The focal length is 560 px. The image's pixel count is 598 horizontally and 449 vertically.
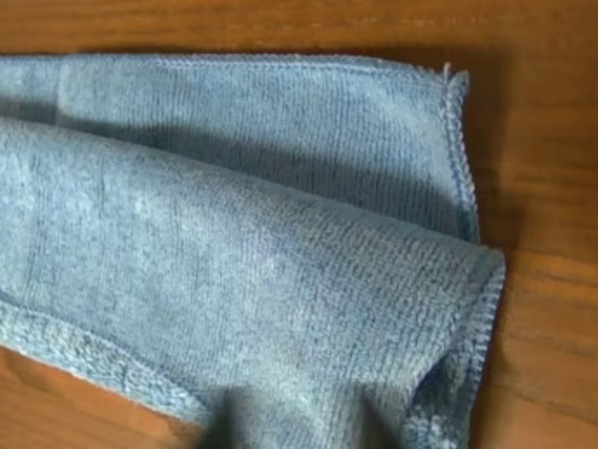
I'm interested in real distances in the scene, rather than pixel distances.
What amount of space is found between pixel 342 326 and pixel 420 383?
0.023 metres

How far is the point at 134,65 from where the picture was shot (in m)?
0.206

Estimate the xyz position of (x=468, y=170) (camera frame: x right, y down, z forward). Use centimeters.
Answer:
(4.9, -1.5, 16.2)

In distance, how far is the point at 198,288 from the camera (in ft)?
0.581

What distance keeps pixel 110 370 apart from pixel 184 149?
8.4 centimetres

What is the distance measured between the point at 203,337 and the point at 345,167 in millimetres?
70

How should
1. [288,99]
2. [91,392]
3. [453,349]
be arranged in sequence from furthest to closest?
1. [91,392]
2. [288,99]
3. [453,349]

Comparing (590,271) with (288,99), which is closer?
(590,271)

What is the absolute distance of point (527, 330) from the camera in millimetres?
155

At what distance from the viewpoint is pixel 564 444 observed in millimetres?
150

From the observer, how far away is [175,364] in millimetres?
184

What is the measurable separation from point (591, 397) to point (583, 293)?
0.027m

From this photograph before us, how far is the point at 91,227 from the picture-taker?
20.2 cm

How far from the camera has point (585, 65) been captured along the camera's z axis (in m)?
0.149

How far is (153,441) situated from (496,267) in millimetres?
144

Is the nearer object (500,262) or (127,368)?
(500,262)

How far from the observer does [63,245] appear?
209 mm

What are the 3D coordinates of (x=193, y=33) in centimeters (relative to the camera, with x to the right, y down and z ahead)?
(-3.9, -7.0, 20.5)

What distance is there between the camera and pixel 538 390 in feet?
0.502

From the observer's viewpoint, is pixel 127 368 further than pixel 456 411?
Yes

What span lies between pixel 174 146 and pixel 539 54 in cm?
12.4

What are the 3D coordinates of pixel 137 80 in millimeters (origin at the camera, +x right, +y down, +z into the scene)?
(-59, -53, 205)

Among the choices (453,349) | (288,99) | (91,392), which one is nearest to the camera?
(453,349)
